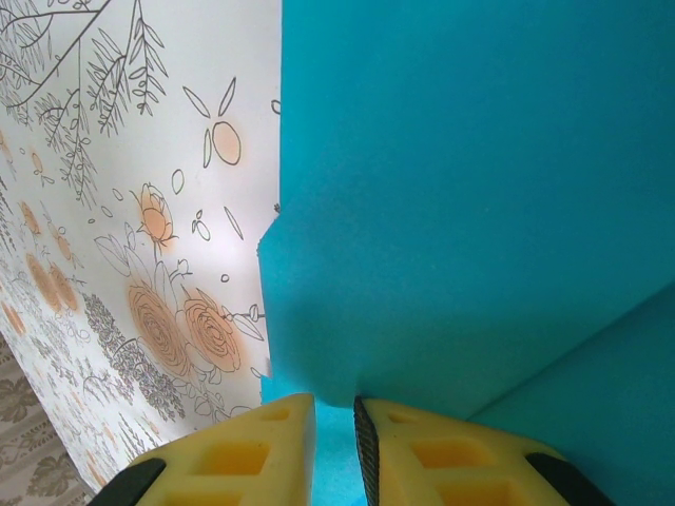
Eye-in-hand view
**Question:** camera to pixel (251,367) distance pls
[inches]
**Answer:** 4.7

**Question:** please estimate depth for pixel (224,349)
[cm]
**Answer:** 12.5

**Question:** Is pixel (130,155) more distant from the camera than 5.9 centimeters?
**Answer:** Yes

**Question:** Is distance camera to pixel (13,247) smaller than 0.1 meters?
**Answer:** No

